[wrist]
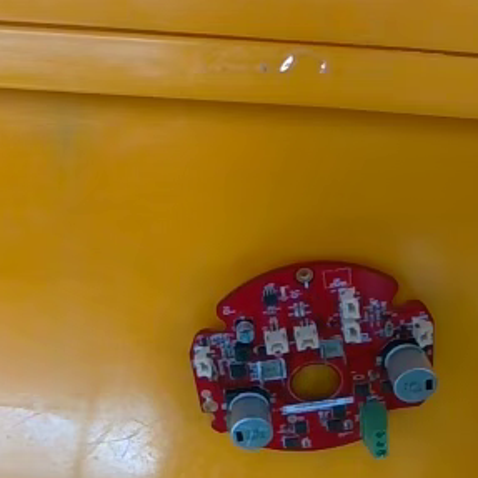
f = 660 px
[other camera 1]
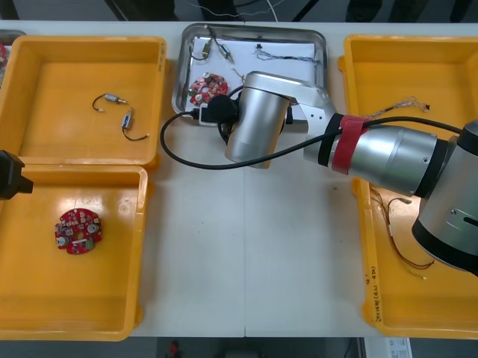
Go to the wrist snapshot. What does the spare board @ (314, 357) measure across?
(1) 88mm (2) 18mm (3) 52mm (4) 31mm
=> 1
